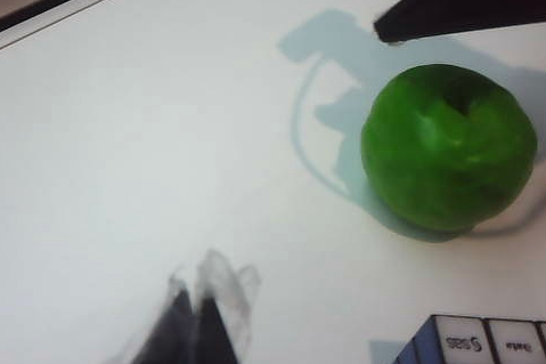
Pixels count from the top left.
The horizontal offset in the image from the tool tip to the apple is 98 mm to the right.
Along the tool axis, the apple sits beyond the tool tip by 125 mm.
